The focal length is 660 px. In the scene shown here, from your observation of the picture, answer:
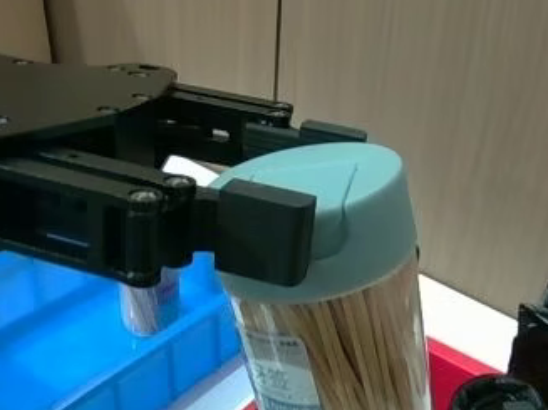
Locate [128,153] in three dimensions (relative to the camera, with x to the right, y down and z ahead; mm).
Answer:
(-37, -13, 175)

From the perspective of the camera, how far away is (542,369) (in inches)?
14.01

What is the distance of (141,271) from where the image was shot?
0.426 feet

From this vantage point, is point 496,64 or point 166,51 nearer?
point 496,64

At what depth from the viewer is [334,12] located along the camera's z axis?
2.056ft

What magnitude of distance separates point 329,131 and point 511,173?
41.7 cm

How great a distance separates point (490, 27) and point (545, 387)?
0.985 feet

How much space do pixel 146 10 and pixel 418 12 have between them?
37.1 centimetres

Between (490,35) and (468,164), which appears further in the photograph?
(468,164)

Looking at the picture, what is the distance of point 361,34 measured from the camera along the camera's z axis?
61.4 cm

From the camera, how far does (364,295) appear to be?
0.146 m

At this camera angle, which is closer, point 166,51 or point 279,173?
point 279,173

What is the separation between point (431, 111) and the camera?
58.9cm

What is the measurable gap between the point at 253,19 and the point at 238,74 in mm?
69

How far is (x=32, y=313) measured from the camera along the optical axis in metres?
0.570

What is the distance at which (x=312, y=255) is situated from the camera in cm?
14.0

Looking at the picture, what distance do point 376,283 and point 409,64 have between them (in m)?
0.476

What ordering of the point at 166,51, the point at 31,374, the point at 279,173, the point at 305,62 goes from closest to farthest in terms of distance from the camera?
the point at 279,173, the point at 31,374, the point at 305,62, the point at 166,51

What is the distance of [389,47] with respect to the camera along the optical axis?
0.597m

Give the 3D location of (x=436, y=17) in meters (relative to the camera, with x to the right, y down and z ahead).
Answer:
(0.139, -0.160, 0.554)

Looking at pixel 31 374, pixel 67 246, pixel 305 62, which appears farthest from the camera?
pixel 305 62

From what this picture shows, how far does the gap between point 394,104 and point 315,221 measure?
498 millimetres

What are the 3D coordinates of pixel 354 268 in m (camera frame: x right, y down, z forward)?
(0.018, 0.014, 0.142)
